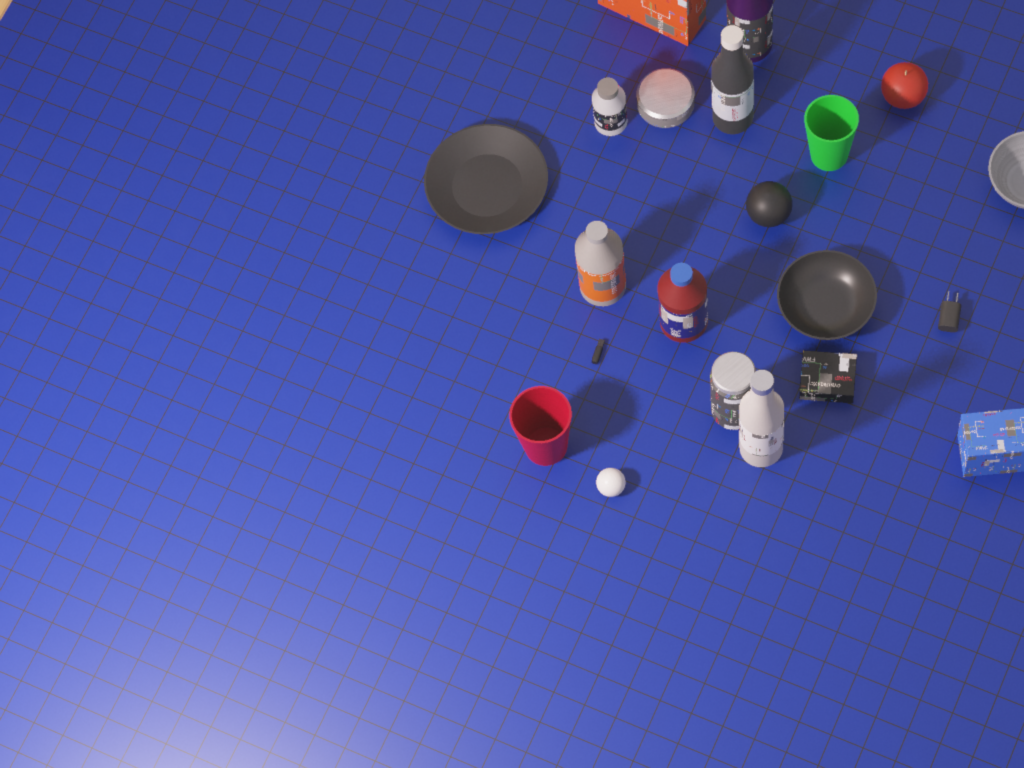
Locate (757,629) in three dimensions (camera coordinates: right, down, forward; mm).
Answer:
(332, 332, 3608)

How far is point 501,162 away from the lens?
12.870ft

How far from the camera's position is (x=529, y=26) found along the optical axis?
4.02 meters

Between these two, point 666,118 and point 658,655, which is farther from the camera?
point 666,118

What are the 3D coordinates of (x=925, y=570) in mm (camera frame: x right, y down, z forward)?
(561, 253, 3622)

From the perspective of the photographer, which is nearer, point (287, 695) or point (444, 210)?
point (287, 695)

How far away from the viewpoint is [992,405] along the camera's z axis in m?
3.71

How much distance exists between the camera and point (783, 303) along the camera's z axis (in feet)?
12.37

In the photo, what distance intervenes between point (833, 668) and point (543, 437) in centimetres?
52.0

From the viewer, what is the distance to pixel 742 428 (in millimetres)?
3615

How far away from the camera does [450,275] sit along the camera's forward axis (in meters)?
3.86

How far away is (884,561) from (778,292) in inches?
16.33

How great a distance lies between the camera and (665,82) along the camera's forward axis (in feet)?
12.86

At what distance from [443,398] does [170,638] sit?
50.9cm

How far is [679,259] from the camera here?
151.19 inches

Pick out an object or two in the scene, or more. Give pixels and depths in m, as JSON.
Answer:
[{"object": "bottle", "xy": [600, 264], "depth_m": 3.706}]

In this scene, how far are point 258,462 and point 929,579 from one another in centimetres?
94.7

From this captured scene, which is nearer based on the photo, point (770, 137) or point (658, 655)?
point (658, 655)
